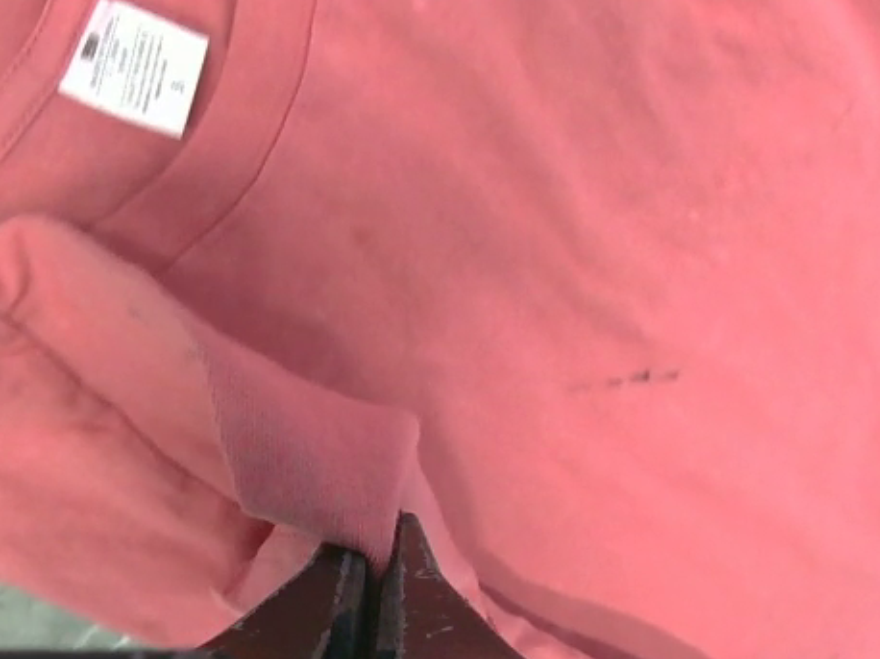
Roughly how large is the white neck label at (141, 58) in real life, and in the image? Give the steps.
Actual size ≈ 2.8 cm
Edges: (117, 118), (159, 15)
Apparent size = √((159 − 117)² + (118 − 15)²) = 111 px
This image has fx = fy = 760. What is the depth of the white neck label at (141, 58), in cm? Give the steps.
Distance = focal length × actual size / apparent size = 760 × 2.8 / 111 = 19.2 cm
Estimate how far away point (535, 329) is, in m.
0.276
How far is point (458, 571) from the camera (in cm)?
30.0
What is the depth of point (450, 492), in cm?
29.3
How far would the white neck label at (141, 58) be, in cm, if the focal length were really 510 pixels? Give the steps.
Distance = focal length × actual size / apparent size = 510 × 2.8 / 111 = 12.9 cm
